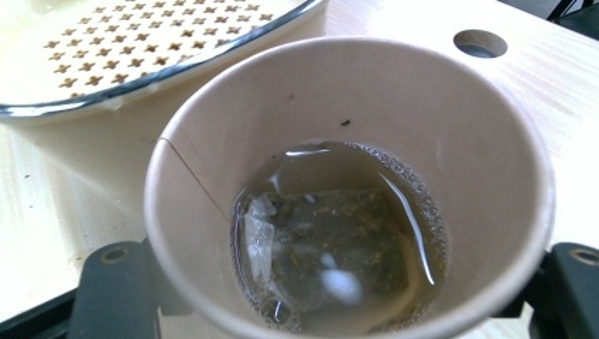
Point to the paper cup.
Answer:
(353, 127)

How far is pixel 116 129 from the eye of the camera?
0.092 meters

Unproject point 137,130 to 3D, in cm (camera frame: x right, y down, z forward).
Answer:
(-4.2, -1.0, 7.9)

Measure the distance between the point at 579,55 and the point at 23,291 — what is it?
1.539 feet

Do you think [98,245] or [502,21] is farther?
[502,21]

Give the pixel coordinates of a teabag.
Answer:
(332,247)

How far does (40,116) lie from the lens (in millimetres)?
82

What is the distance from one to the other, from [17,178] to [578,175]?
1.335ft

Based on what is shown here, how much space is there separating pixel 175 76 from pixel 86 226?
0.565ft

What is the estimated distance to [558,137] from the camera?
229 mm

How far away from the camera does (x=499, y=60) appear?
28.5cm

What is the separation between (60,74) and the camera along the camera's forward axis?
0.136m

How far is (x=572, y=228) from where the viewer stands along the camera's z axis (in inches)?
7.41

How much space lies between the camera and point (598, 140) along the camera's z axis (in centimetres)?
22.5

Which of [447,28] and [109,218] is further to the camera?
[447,28]

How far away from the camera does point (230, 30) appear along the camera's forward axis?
14.9 cm

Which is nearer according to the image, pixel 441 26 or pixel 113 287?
pixel 113 287

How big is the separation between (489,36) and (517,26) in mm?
34

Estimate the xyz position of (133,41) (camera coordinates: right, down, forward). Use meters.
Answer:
(-0.080, -0.061, 0.147)
